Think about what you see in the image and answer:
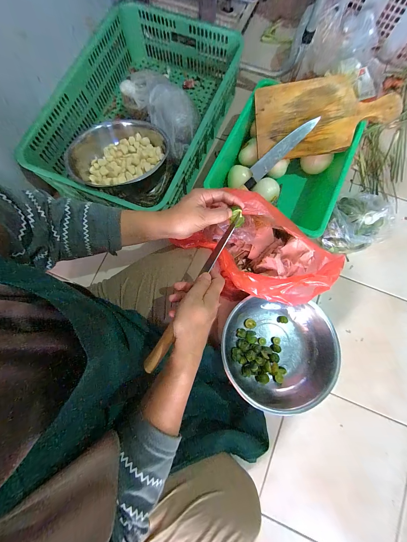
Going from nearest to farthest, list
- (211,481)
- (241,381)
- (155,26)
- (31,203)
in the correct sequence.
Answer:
(31,203) < (211,481) < (241,381) < (155,26)

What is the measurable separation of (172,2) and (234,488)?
125.7 centimetres

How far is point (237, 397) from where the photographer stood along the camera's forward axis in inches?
18.75

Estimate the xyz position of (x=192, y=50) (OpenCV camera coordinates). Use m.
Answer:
(-0.033, -0.681, 0.622)

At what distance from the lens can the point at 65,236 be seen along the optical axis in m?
0.31

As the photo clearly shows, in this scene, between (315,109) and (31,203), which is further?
(315,109)

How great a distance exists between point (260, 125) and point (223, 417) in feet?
2.33

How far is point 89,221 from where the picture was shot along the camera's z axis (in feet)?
1.02

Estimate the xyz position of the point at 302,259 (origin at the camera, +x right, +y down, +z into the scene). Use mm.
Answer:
(216, -25, 438)

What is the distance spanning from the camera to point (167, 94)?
537 millimetres

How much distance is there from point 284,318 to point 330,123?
19.95 inches

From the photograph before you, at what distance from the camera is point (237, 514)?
331 millimetres

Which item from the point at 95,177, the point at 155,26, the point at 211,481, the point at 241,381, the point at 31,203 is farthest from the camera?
the point at 155,26

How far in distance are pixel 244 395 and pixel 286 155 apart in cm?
58.9

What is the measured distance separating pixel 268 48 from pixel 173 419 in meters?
1.10

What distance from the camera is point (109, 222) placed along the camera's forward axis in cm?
32.0

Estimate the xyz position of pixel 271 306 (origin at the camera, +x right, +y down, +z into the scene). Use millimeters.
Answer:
(179, 95, 533)

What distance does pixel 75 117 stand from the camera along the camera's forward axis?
23.02 inches

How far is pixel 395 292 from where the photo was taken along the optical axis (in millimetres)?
545

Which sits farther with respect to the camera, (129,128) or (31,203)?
(129,128)

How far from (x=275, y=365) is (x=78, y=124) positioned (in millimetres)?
874

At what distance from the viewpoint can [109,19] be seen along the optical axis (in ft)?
1.87
